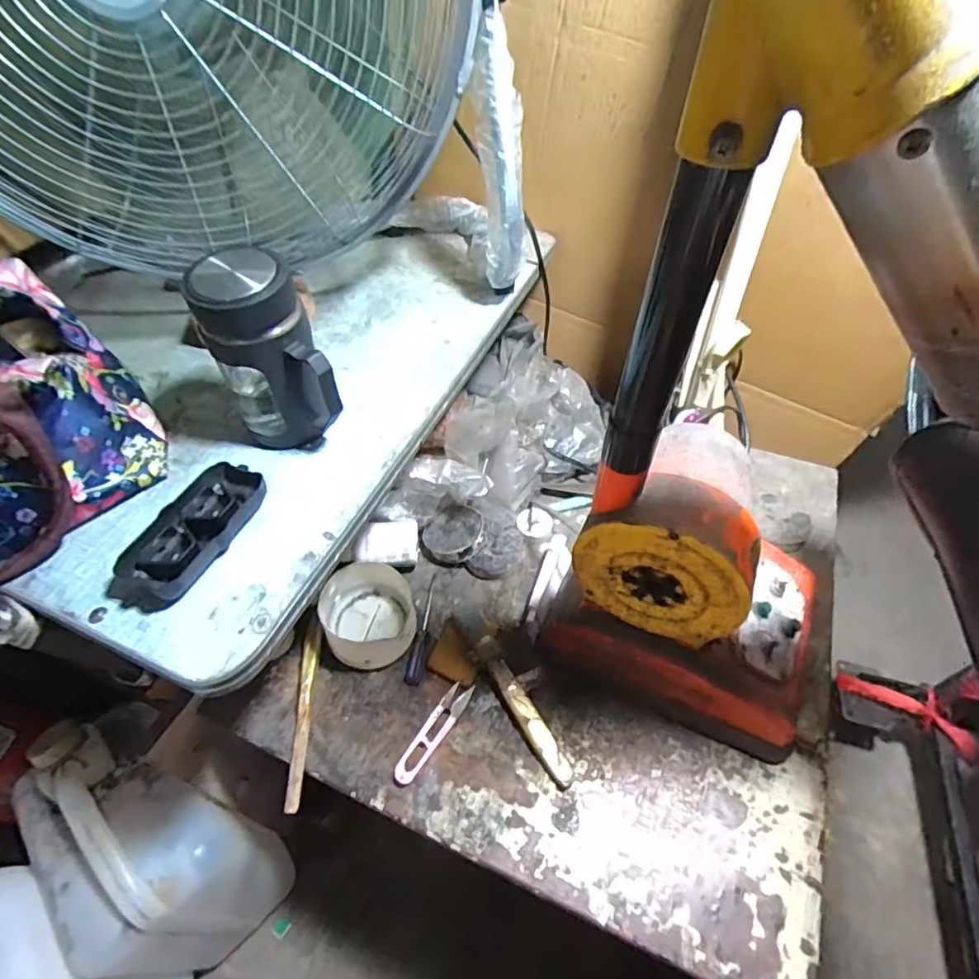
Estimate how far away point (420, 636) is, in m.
0.556
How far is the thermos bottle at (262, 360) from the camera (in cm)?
43.0
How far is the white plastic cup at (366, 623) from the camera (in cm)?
54.7
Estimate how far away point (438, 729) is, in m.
0.493
